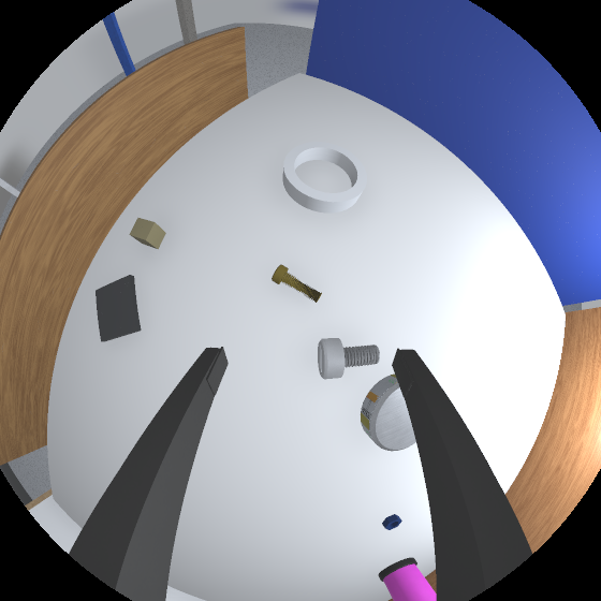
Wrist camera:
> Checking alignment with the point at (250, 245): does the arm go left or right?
Left.
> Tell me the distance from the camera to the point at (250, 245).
21.8 centimeters.
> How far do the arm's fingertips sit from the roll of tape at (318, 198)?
18.4 centimeters.
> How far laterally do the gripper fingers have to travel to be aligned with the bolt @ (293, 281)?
Left by 1.6 centimeters.
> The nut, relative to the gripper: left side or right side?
Right.
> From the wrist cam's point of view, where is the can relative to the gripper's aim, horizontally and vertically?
Right by 7.9 centimeters and down by 12.5 centimeters.
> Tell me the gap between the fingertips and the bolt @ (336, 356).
10.4 centimeters.
